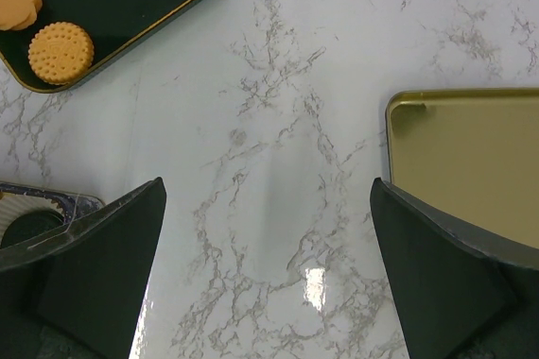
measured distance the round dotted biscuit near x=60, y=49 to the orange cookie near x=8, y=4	5.3 cm
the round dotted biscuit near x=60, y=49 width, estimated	4.7 cm
